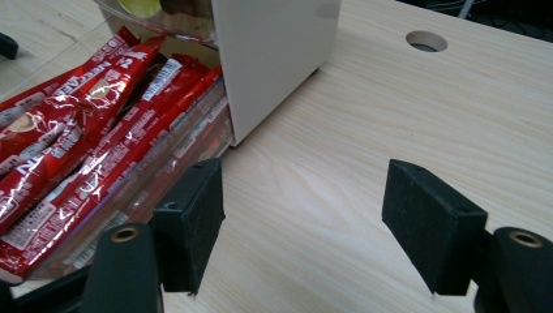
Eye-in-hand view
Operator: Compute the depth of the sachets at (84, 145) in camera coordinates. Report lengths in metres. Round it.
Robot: 0.16 metres
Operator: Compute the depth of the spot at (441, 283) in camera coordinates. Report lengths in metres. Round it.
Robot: 0.07 metres
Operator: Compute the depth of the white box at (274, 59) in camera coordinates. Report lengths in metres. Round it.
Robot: 0.21 metres
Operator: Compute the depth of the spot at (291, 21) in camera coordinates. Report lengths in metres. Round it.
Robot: 0.20 metres
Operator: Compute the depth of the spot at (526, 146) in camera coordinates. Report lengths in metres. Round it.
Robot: 0.25 metres
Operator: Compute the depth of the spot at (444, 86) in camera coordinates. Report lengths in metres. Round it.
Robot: 0.30 metres
